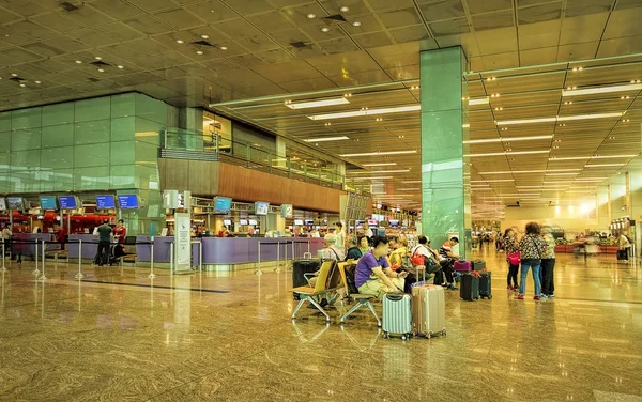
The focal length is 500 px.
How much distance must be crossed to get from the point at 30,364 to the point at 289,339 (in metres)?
2.54

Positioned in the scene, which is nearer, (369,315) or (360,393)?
(360,393)

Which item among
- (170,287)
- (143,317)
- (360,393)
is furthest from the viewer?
(170,287)

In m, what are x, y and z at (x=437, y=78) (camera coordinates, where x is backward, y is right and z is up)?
(-11.84, 2.74, 2.89)

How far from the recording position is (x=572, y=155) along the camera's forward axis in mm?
25953

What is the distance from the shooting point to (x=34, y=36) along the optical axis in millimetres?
11695

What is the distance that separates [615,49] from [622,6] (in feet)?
8.58

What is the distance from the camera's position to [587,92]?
14.9m

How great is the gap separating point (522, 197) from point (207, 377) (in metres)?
49.3

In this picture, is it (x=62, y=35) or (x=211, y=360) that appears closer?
(x=211, y=360)

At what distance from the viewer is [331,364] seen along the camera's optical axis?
4621 millimetres

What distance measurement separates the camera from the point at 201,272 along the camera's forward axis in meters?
14.6

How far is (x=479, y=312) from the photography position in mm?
7656

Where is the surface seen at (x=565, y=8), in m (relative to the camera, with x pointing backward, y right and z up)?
(-9.63, 4.69, 3.71)

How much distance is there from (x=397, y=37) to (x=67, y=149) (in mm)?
12892

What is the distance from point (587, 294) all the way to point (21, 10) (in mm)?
12842

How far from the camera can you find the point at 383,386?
3941 mm

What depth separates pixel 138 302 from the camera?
335 inches

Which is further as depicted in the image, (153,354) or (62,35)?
(62,35)

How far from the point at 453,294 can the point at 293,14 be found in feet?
21.3

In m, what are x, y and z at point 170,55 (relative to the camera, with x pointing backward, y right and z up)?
(-12.76, -3.82, 3.71)

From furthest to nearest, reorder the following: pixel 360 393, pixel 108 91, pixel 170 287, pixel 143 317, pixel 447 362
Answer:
1. pixel 108 91
2. pixel 170 287
3. pixel 143 317
4. pixel 447 362
5. pixel 360 393

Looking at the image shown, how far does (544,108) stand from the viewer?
16.8m
